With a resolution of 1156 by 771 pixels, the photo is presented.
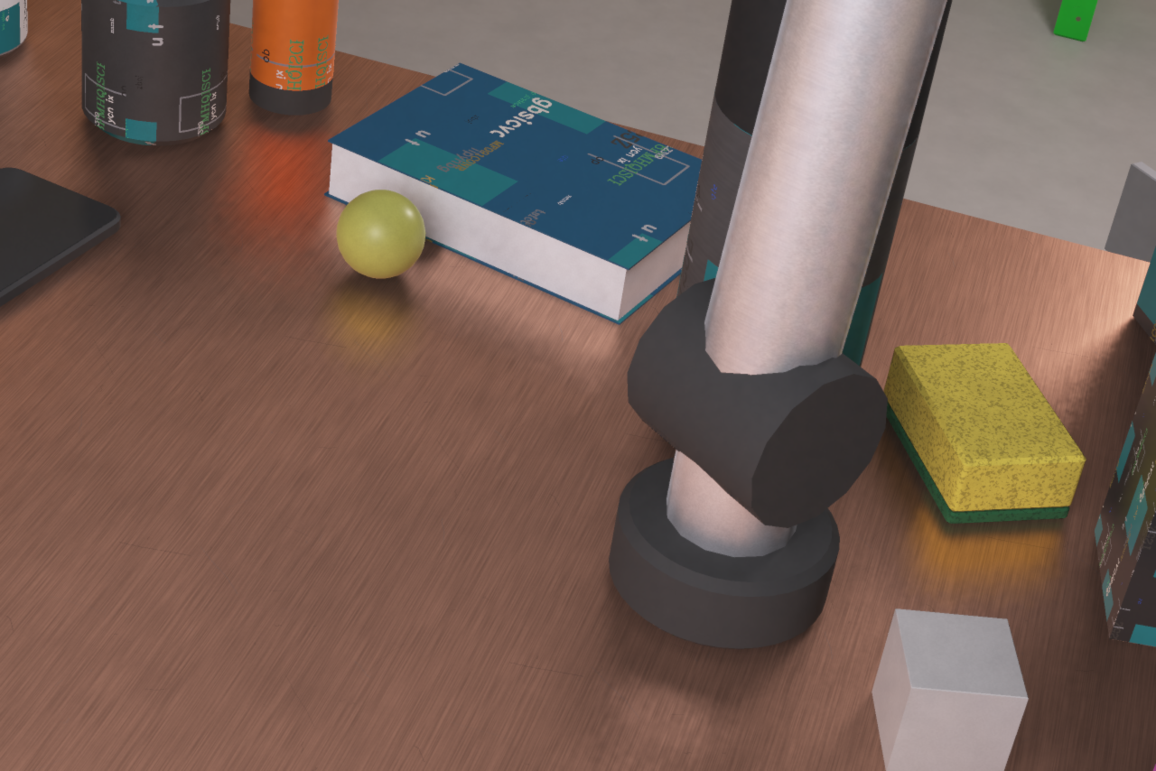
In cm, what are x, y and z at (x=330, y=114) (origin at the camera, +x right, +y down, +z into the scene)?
(-13.5, -14.8, 116.6)

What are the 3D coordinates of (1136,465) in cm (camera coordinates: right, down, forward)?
(23.2, 3.3, 88.8)

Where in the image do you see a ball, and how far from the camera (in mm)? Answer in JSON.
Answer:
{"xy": [380, 234], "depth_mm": 1008}

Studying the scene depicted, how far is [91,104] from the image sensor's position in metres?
1.107

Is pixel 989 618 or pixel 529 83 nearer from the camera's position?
pixel 989 618

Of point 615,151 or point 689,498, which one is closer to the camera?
point 689,498

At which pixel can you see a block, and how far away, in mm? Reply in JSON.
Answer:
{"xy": [948, 692], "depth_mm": 779}

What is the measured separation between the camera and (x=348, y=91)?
3.903ft

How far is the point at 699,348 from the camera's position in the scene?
2.656 feet

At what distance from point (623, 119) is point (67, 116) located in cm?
144.7

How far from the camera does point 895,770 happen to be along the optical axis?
2.629ft

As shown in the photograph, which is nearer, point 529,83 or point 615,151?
point 615,151

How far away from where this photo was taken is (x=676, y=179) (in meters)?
1.090

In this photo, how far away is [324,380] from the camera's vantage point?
96.2 centimetres

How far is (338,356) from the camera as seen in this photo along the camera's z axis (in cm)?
97.9

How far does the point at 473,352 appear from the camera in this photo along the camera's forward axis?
995 millimetres

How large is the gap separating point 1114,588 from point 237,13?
1.924 metres

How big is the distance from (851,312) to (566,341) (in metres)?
0.243

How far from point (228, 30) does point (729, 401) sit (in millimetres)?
435
